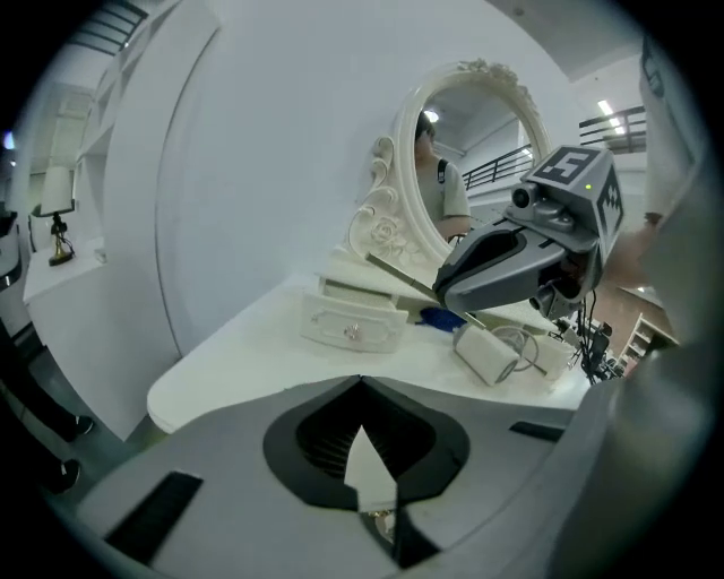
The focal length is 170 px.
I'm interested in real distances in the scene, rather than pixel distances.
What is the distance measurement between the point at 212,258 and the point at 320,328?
54.5 centimetres

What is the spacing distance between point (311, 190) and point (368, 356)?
43.0 centimetres

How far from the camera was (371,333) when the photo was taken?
0.872ft

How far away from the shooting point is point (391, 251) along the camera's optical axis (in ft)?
1.407

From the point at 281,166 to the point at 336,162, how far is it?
0.159m

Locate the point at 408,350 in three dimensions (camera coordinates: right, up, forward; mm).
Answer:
(92, -117, 307)

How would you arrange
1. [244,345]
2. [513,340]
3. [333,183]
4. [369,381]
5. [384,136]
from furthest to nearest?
1. [333,183]
2. [384,136]
3. [513,340]
4. [244,345]
5. [369,381]

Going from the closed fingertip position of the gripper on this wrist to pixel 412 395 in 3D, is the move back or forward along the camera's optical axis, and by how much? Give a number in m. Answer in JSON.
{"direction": "back", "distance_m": 0.034}

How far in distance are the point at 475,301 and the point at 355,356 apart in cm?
20.3

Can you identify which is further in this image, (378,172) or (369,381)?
(378,172)

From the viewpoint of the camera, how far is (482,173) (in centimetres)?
364.1

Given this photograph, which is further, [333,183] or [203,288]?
[203,288]

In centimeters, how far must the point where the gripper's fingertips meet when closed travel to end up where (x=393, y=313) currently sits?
15.9

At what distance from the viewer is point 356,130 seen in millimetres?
353

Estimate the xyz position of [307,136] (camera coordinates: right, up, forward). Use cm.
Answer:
(-14.5, 41.3, 36.2)

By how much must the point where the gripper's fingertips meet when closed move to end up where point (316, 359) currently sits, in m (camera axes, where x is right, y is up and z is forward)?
(-0.074, -0.052, 0.129)

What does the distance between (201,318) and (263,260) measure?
1.525ft

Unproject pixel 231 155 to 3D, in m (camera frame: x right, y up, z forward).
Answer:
(-0.403, 0.415, 0.375)

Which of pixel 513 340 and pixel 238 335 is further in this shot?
pixel 513 340

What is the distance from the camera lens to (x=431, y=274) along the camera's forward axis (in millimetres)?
439

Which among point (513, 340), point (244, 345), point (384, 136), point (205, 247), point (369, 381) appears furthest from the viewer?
point (205, 247)

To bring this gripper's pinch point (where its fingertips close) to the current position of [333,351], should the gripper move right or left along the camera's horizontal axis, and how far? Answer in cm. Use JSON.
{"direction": "left", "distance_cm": 5.2}

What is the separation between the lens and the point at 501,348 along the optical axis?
237 mm

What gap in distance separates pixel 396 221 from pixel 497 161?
17.119ft

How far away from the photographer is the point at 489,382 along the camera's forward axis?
235 mm

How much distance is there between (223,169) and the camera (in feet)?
1.277

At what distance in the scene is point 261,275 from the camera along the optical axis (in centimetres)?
50.5
